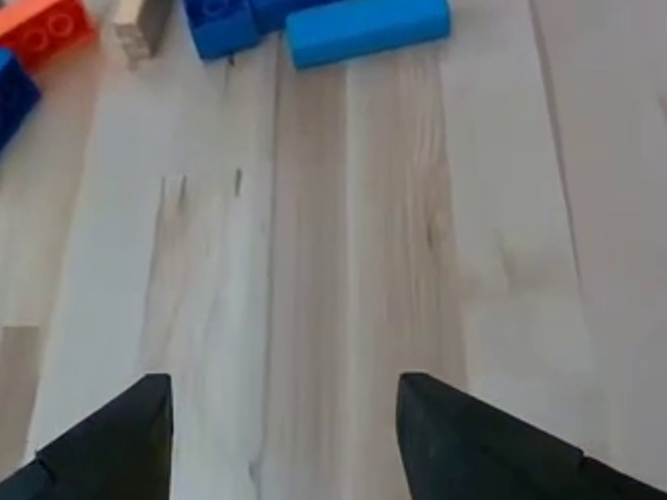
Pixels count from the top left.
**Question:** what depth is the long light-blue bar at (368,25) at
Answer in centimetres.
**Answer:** The camera is 32.9 cm from the long light-blue bar at (368,25).

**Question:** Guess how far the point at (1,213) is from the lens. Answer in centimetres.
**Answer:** About 31.1 cm.

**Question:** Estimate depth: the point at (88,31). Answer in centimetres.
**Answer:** Depth: 36.3 cm.

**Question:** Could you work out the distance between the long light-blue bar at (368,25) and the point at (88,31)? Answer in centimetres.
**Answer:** They're about 15.8 cm apart.

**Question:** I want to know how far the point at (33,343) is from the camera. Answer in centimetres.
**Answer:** 27.4 cm or so.

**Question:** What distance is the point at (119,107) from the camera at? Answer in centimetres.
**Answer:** Somewhere near 33.8 cm.

